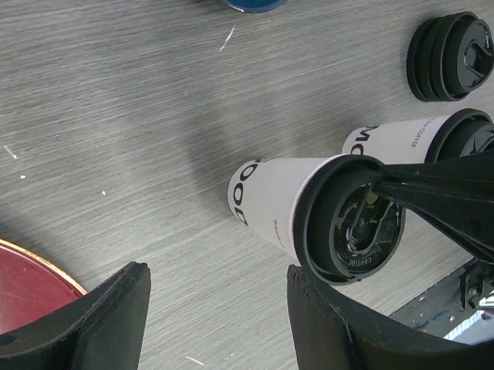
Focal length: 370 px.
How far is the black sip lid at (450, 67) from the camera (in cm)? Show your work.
Real size: about 8.4 cm
Opposite edges: (450, 15), (450, 100)
Apparent size = 100 - 15 = 85 px
Depth = focal length * real size / apparent size = 370 * 8.4 / 85 = 36.6 cm
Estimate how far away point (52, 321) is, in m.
0.09
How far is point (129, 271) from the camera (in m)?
0.13
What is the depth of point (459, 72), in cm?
37.6
